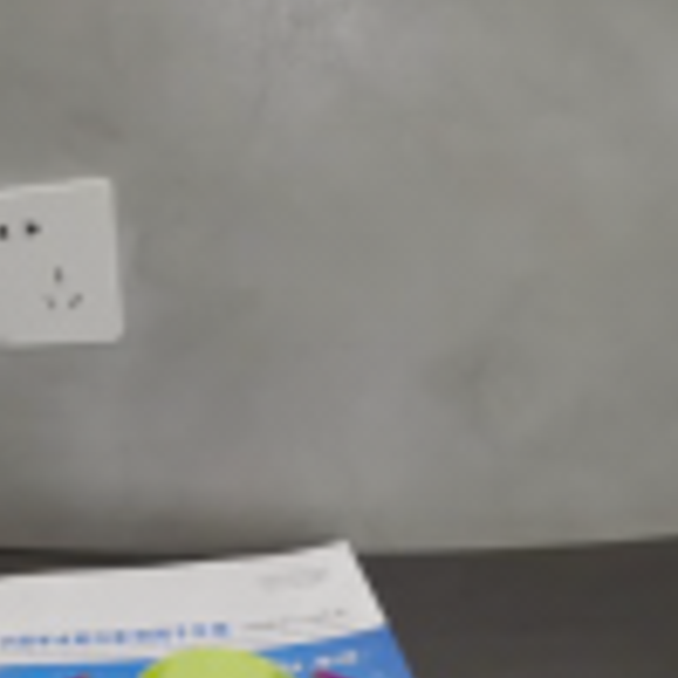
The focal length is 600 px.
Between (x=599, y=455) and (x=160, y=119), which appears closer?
(x=160, y=119)

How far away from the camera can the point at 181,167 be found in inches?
11.53

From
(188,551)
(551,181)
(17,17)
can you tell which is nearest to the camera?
(17,17)

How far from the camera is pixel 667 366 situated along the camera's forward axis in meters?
0.36

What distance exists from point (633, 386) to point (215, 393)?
27.0 centimetres

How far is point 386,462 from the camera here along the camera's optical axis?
35.4cm

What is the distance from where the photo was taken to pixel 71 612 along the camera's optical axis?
0.26 meters

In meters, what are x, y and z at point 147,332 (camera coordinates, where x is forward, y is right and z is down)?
(0.312, -0.102, -0.005)

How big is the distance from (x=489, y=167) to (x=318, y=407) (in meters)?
0.17

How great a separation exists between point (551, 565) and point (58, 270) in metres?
0.36

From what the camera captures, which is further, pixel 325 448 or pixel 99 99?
pixel 325 448

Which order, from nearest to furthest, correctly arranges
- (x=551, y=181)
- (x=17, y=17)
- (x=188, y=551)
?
(x=17, y=17) → (x=551, y=181) → (x=188, y=551)

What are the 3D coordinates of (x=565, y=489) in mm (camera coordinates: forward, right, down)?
(377, 158, 92)

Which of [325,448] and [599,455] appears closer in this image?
[325,448]

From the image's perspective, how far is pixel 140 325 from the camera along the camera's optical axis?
0.31 meters

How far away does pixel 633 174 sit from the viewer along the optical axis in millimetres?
326

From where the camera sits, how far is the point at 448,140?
308 millimetres

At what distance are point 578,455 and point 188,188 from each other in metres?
0.29

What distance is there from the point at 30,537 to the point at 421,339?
27.6cm

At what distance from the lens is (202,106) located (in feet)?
0.94

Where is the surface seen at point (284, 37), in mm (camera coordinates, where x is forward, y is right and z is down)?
(282, -18, -157)

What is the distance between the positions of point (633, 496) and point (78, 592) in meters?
0.38

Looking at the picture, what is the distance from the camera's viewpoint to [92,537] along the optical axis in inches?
13.52
